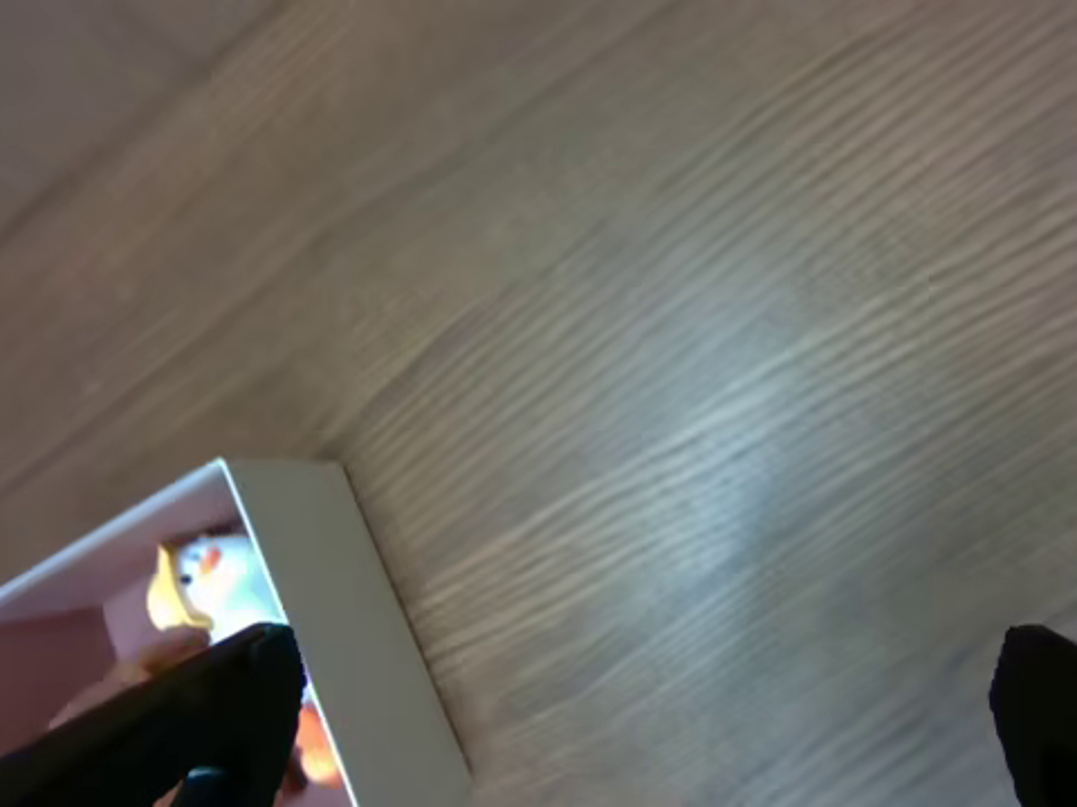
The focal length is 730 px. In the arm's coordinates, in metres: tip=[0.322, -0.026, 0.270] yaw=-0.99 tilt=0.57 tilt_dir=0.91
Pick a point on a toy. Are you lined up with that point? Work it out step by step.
Toy: at (209, 590)
Spot straight below the gripper: (750, 530)
Error right in the image ~ -0.275 m
Error up in the image ~ -0.035 m
Image right, in the arm's axes = (cos(yaw), sin(yaw)) = (cos(-0.99), sin(-0.99)) = (0.549, -0.836)
Image up, in the arm's axes = (-sin(yaw), cos(yaw)) = (0.836, 0.549)
Move = error right * image right + error up * image up = -0.275 * (0.549, -0.836) + (-0.035) * (0.836, 0.549) = (-0.180, 0.211) m
Goal = tip + move = (0.322, -0.026) + (-0.180, 0.211) = (0.142, 0.185) m
Distance to move = sqrt((-0.180)**2 + 0.211**2) = 0.277 m
Lined up (within 0.02 m)? 0.277 >= 0.02, so no
